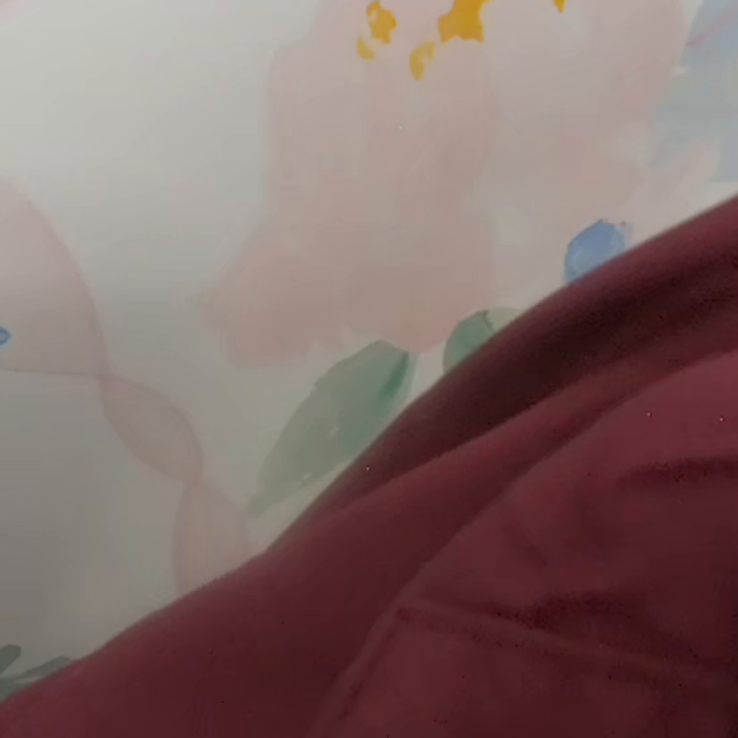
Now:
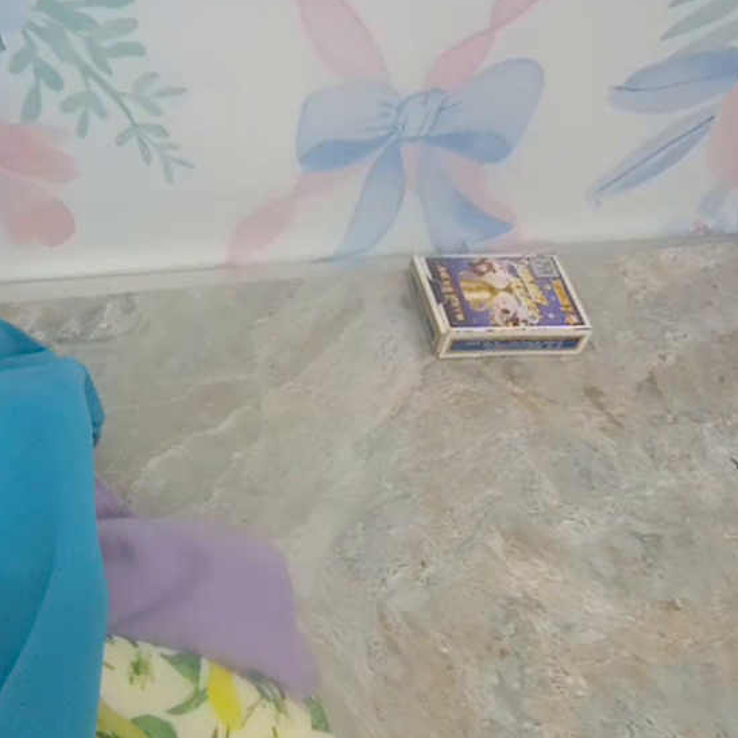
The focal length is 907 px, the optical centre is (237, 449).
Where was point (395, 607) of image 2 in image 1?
out of view
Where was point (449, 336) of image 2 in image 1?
out of view
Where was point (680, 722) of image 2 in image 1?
out of view
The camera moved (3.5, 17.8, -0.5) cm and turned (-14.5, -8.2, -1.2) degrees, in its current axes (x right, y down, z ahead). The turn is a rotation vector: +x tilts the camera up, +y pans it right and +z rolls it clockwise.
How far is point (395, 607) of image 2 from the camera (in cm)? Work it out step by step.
Same point in image 1: out of view, so can't triangulate
Depth by eye ≈ 40.8 cm
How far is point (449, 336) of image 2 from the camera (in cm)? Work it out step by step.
Same point in image 1: out of view, so can't triangulate
Depth by eye ≈ 49.1 cm
